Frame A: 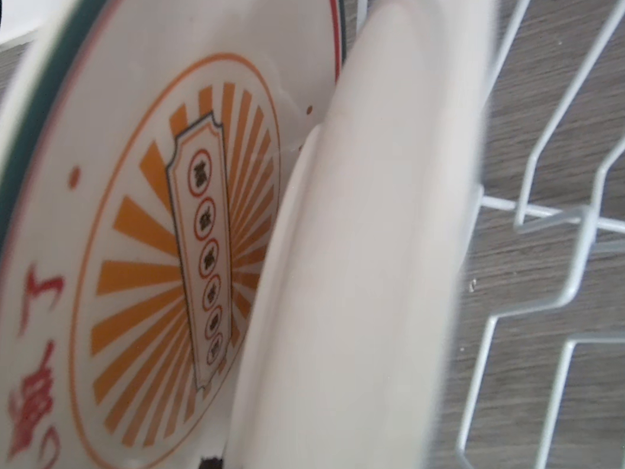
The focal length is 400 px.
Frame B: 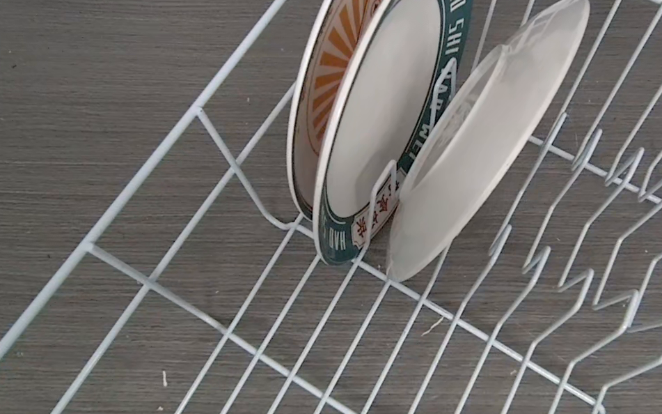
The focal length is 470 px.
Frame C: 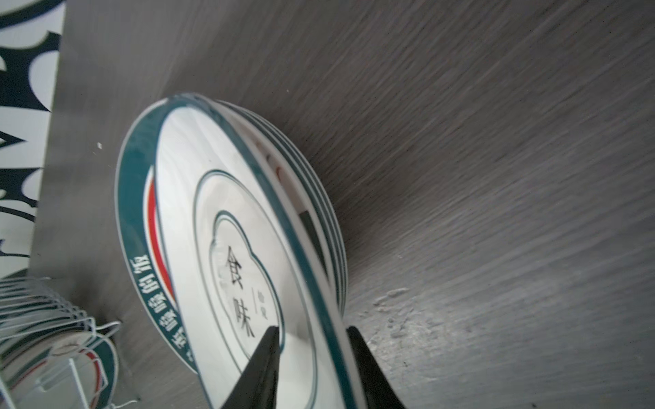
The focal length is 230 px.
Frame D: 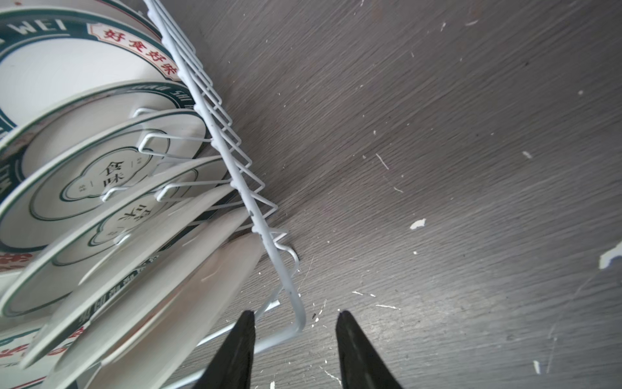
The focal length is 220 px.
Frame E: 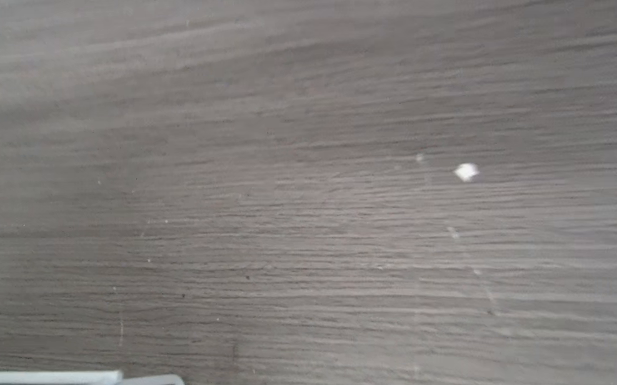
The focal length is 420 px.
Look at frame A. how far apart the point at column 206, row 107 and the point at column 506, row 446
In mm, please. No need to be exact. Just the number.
181
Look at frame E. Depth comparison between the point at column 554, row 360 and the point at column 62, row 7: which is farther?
point at column 62, row 7
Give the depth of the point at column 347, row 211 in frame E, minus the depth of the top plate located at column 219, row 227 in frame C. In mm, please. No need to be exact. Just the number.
35
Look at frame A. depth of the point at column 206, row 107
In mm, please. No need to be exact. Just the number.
79
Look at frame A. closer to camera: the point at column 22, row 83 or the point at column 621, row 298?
point at column 22, row 83
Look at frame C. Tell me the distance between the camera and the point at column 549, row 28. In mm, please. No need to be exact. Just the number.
91
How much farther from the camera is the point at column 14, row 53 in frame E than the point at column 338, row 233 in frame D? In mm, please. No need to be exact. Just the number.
37
